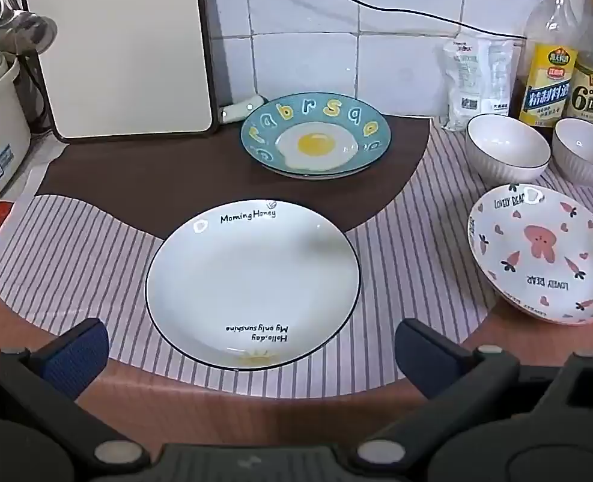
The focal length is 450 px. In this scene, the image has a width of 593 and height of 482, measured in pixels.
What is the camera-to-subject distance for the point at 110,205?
559 millimetres

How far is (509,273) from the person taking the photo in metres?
0.456

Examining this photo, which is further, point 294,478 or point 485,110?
point 485,110

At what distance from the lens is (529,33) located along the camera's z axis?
0.550 m

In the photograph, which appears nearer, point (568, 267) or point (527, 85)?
point (568, 267)

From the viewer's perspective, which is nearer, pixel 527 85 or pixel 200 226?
pixel 200 226

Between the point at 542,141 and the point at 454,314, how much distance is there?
28.4 cm

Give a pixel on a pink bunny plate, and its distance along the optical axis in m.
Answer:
[547,253], 0.471 m

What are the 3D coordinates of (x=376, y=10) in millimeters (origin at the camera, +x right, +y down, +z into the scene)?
(119, -318, 566)

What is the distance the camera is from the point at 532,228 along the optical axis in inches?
19.72

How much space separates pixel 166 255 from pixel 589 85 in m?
0.638

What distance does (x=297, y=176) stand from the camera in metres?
0.556

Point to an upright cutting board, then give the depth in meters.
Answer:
[116,15], 0.531 meters

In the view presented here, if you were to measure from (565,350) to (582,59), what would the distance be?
43.0cm

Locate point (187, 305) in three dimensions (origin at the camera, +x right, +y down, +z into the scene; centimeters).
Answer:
(-10.7, 6.4, 44.0)

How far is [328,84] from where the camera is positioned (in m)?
0.660

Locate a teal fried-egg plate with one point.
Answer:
(315,136)

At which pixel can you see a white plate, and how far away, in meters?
(252, 283), 0.461 meters

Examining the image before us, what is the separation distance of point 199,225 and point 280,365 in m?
0.188

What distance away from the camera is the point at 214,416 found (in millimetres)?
407

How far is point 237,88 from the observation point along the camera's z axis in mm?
670
